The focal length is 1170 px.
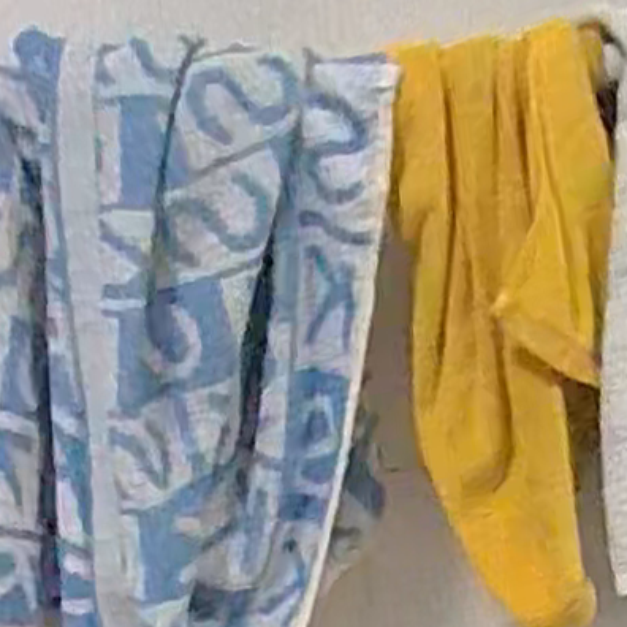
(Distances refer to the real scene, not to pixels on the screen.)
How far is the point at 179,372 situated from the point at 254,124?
0.146 m

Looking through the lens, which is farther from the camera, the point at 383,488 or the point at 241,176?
the point at 383,488

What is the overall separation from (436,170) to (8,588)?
1.097 ft

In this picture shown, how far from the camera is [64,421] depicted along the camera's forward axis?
67.1 centimetres

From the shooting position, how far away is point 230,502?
715 millimetres

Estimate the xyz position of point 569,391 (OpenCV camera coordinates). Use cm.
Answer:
(14.7, 4.5, 67.4)

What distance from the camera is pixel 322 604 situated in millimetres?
761

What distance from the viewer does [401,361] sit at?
0.718 metres

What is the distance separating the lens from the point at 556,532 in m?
0.703

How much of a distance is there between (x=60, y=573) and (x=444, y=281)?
11.13 inches

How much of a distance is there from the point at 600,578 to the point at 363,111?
30.3cm

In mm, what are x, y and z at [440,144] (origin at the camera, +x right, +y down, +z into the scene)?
(69, -90, 639)

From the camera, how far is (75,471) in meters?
0.674

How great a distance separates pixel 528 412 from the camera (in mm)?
688

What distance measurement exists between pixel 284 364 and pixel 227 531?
0.115m

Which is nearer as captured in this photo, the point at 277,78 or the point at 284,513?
the point at 277,78

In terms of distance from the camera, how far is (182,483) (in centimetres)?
69.2

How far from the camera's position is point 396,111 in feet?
2.110

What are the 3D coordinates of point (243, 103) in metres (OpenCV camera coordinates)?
(-0.038, -0.112, 0.636)

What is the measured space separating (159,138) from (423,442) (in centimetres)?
25.7
